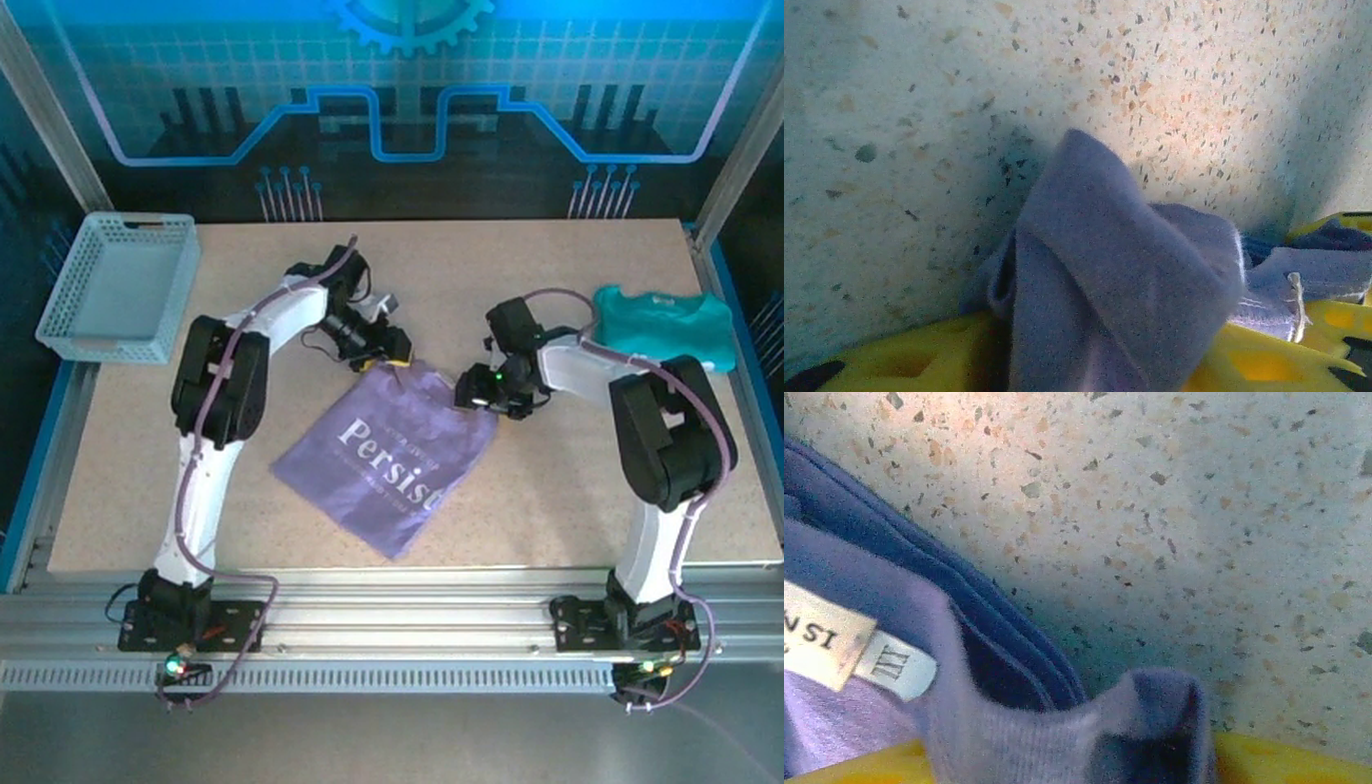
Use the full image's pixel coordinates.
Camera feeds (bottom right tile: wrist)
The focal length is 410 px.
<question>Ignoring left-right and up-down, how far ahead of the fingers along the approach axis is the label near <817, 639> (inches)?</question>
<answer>To be level with the label near <817, 639>, the gripper must still advance 0.3 inches.</answer>
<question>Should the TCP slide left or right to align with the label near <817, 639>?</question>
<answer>To reach the label near <817, 639>, the hand has to go left.</answer>
